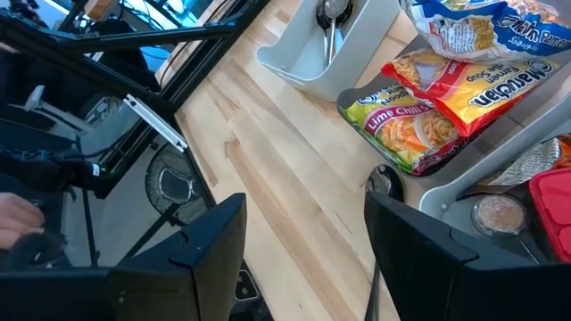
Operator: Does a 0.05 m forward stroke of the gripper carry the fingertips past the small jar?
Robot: no
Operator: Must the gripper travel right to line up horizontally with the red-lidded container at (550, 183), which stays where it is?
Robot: yes
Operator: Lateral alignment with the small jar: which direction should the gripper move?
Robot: right
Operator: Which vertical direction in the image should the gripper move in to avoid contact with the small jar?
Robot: up
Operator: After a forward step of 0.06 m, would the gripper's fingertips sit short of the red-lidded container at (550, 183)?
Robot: yes
